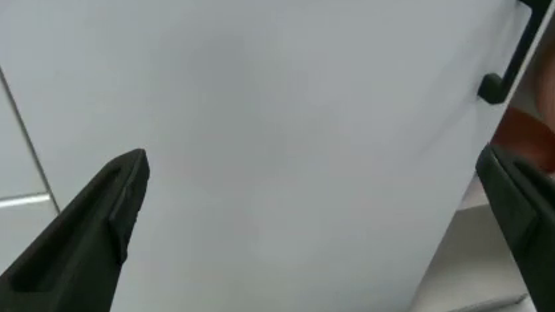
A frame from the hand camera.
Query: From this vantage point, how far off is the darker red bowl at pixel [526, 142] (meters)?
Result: It's about 0.578 m away.
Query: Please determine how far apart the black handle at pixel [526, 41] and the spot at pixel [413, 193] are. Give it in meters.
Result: ~0.163 m
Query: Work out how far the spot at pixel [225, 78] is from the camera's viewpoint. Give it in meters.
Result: Somewhere near 0.285 m.
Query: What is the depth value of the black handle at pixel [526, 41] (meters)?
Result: About 0.323 m from the camera.
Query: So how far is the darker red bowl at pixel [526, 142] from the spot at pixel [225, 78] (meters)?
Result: approx 0.470 m
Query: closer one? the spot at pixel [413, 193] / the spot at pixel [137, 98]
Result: It's the spot at pixel [137, 98].
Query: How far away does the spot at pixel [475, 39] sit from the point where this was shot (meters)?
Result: 0.322 m, roughly.
